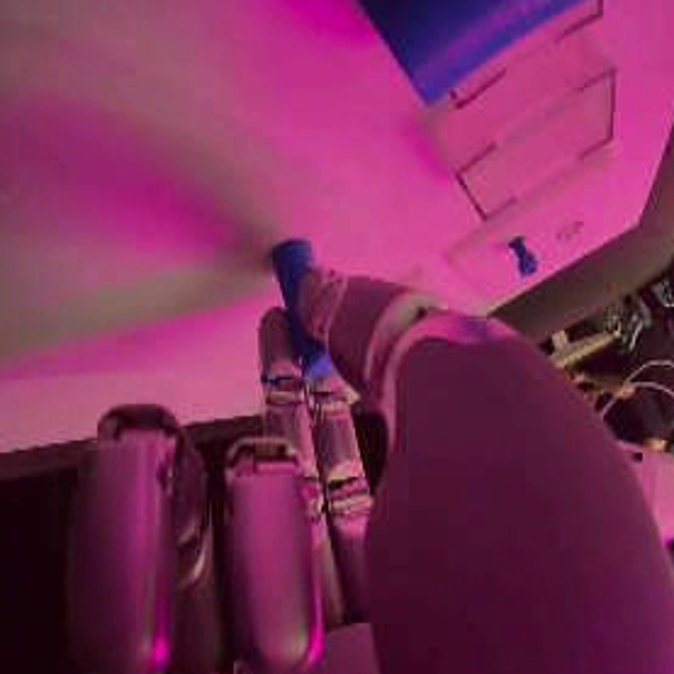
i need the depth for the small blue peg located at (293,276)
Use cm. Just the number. 13.7
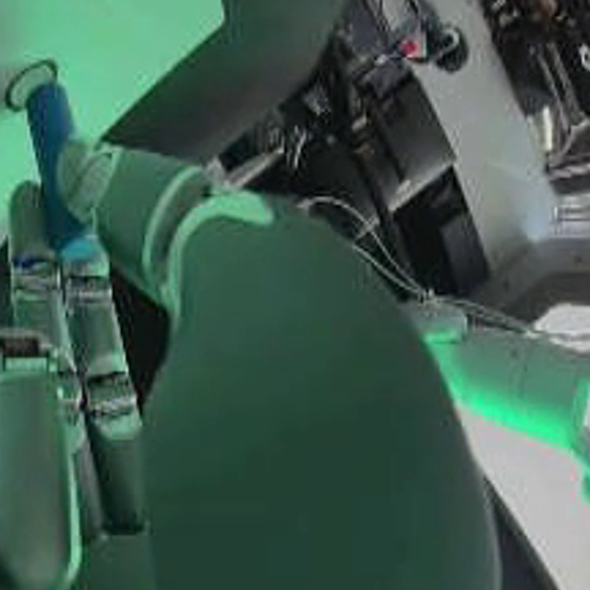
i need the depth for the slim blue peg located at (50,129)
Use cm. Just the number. 9.9
